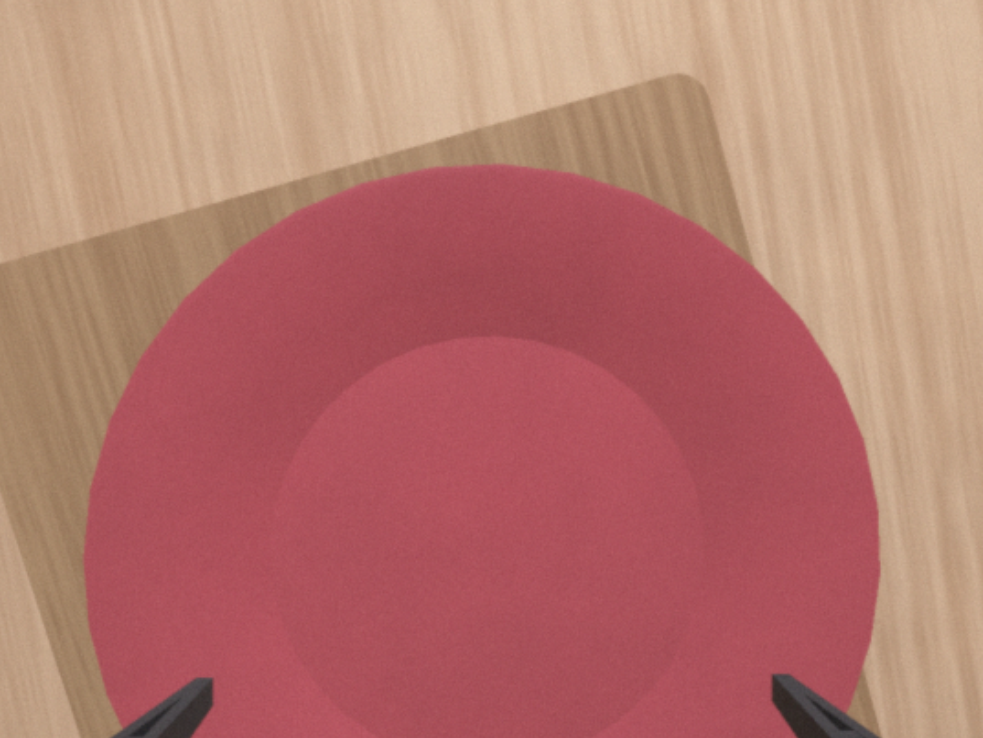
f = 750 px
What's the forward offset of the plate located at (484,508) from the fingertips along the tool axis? 12.0 centimetres
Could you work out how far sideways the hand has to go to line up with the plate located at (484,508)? 0.4 centimetres to the left
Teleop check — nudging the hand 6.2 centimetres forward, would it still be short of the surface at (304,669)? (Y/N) Y
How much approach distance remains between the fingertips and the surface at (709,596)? 12.1 centimetres
